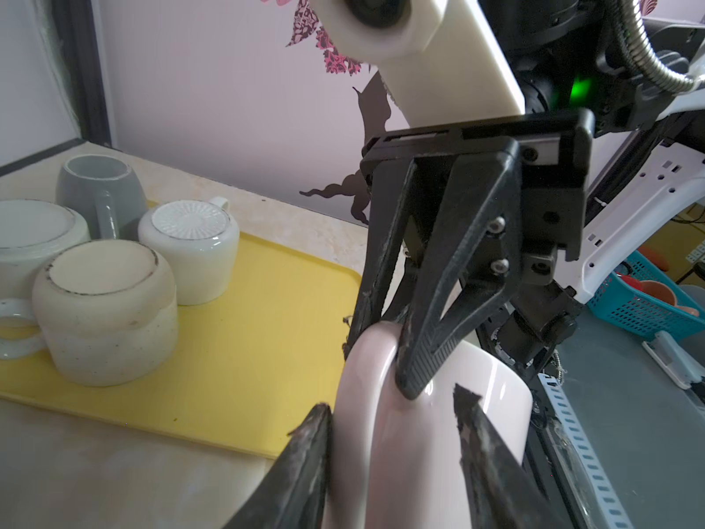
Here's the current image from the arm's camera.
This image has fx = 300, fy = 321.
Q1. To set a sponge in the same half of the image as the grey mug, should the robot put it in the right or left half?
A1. Left

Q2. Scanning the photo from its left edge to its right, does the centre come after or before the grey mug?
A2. After

